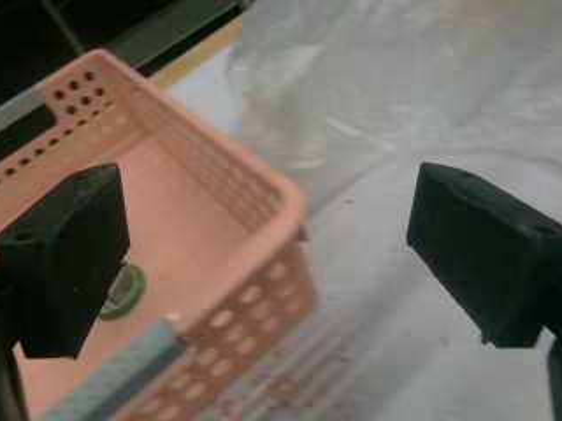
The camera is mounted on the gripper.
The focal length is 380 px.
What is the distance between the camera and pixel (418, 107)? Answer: 27.8 cm
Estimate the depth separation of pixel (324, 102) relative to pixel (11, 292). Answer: 25.1 cm
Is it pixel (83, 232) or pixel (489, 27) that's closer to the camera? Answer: pixel (83, 232)
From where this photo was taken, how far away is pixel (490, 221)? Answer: 8.0 cm
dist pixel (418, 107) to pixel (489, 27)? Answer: 10.4 cm
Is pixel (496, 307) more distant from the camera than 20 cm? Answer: no
